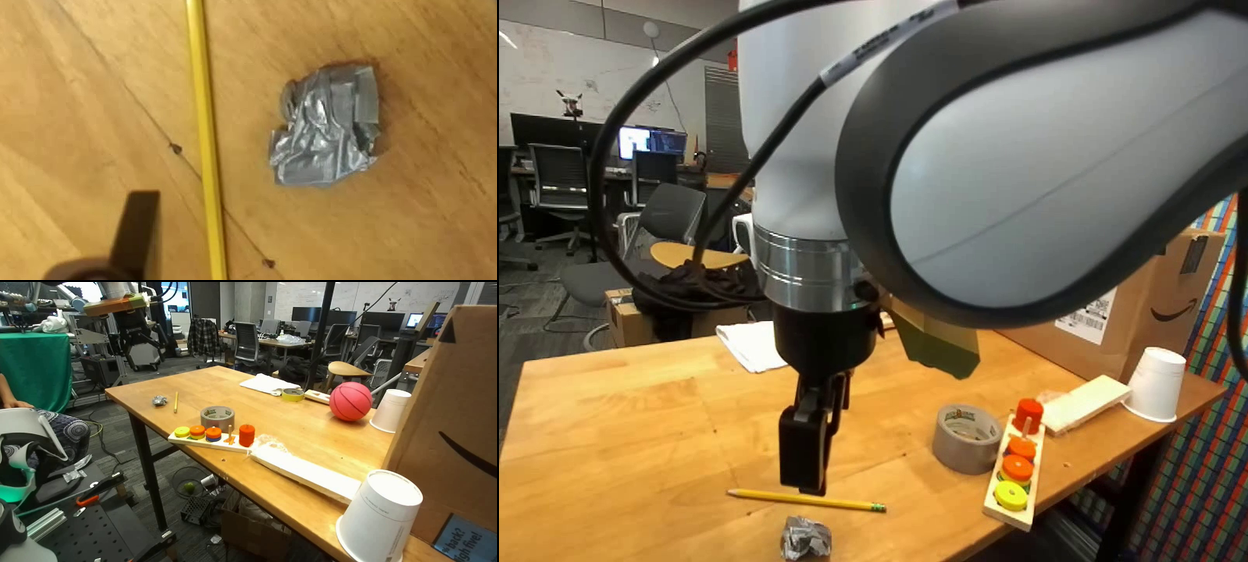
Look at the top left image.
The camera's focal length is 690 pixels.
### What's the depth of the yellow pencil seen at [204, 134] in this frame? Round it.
0.30 m

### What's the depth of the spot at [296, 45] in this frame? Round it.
0.29 m

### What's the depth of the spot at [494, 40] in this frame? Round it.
0.27 m

